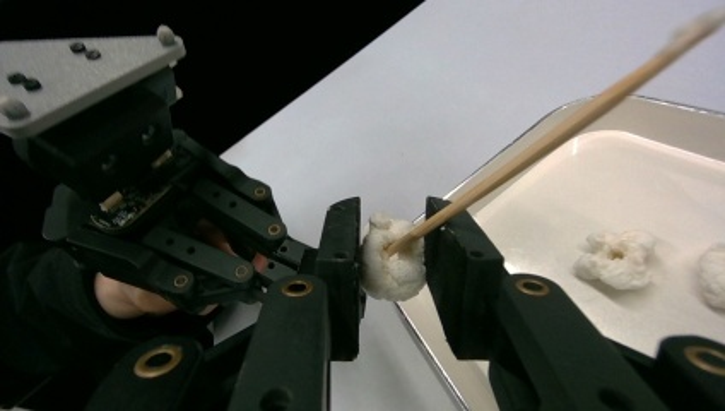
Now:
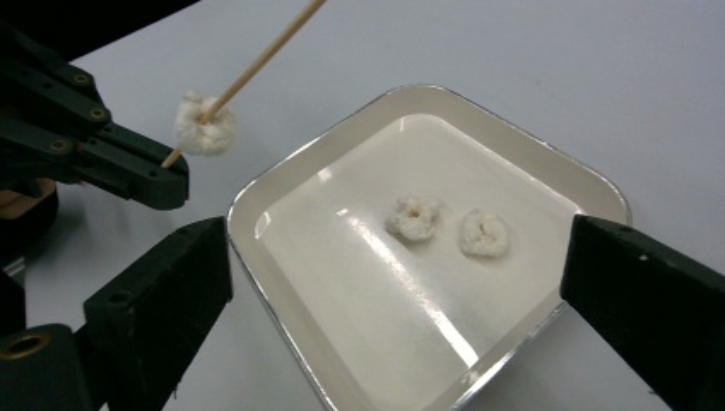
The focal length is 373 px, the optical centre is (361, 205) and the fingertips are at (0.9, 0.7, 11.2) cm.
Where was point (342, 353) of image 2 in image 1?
out of view
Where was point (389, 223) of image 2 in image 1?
[581, 268]
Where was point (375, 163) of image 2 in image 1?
[545, 196]
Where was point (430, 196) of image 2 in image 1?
[636, 230]
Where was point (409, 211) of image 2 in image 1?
[608, 251]
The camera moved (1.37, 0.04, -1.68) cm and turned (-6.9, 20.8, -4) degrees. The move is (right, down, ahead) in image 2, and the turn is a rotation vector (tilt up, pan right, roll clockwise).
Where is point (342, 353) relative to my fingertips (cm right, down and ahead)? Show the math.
In image 1: out of view, so can't triangulate
Estimated depth ~ 15.8 cm
Right of the camera = (x - centre x) * depth / focal length = (342 - 361) * 15.8 / 373 = -0.8 cm
Down from the camera = (y - centre y) * depth / focal length = (353 - 205) * 15.8 / 373 = 6.3 cm
From the fingertips = (right, down, depth) - fingertips = (-0.8, 6.3, 15.8) - (0.9, 0.7, 11.2) = (-1.7, 5.6, 4.6) cm
Between the fingers? no
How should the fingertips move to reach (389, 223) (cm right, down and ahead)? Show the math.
In image 1: (581, 268)
Lens distortion: small
With the camera's turn undone = (581, 268) rotated by (6.9, -20.8, 4) degrees = (421, 226)
Shift in x = 421 - 389 = 32 px
Pixels from centre = 421 - 361 = 60 px
Depth = (focal length * move right - pixels from centre * move ahead) / shift = (373 * 1.37 - 60 * (-1.68)) / 32 = (511.01 - (-100.8)) / 32 = 611.81 / 32 = 19.1 cm
Right of the camera = (x - centre x) * depth / focal length = (389 - 361) * 19.1 / 373 = 1.4 cm
Down from the camera = (y - centre y) * depth / focal length = (223 - 205) * 19.1 / 373 = 0.9 cm
From the fingertips = (right, down, depth) - fingertips = (1.4, 0.9, 19.1) - (0.9, 0.7, 11.2) = (0.5, 0.2, 7.9) cm
Between the fingers? no
